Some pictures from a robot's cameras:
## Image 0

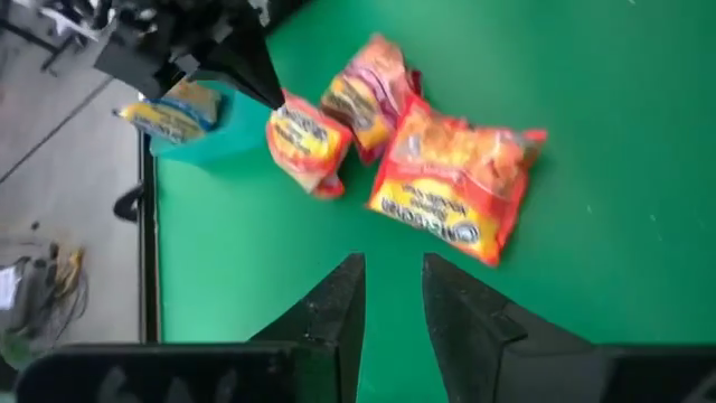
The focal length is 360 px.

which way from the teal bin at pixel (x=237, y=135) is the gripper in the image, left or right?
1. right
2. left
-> 1. right
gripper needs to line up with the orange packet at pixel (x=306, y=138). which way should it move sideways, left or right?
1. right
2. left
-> 2. left
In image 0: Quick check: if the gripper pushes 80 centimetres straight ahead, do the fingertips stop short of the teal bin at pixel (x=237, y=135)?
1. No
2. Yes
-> 1. No
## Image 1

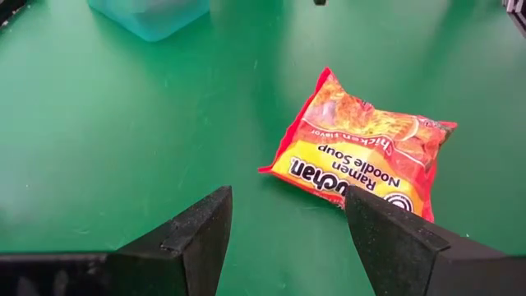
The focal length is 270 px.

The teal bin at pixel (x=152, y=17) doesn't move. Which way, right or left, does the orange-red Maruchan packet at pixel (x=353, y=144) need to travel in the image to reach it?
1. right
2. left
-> 2. left
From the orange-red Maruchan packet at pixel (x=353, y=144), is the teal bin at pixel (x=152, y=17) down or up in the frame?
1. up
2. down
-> 1. up
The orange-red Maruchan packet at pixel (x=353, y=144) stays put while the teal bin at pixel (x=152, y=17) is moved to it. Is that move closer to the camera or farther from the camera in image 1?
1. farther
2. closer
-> 2. closer
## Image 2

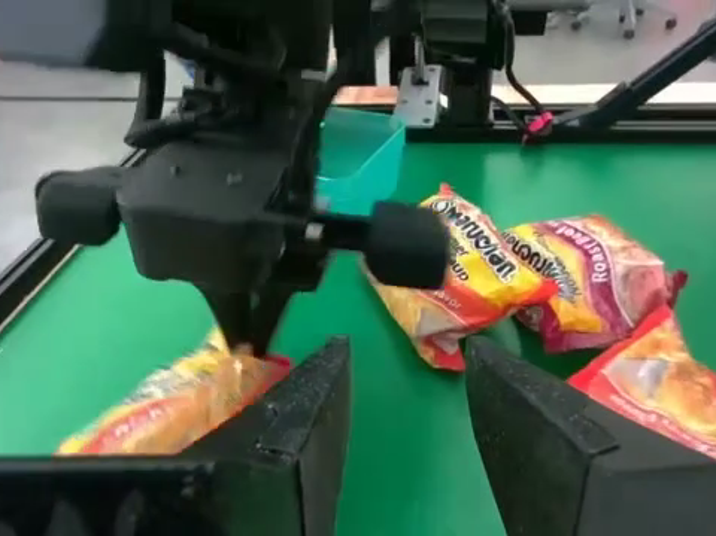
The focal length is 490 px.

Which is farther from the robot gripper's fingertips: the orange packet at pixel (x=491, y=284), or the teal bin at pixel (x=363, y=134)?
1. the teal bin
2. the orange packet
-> 1. the teal bin
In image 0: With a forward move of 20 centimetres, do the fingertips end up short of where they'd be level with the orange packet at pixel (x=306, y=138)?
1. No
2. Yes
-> 2. Yes
